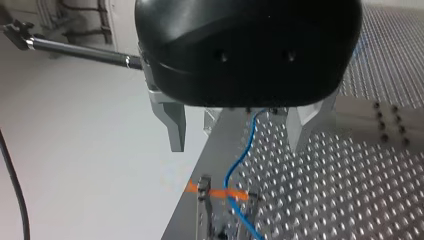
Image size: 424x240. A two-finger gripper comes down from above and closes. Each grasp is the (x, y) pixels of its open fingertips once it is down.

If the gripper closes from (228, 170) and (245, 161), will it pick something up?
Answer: No

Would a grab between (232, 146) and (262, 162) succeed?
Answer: Yes

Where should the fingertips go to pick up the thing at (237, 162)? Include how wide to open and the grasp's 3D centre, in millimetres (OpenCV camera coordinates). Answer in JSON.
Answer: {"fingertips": [[227, 162], [247, 169]], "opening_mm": 28, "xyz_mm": [29, 48, 394]}

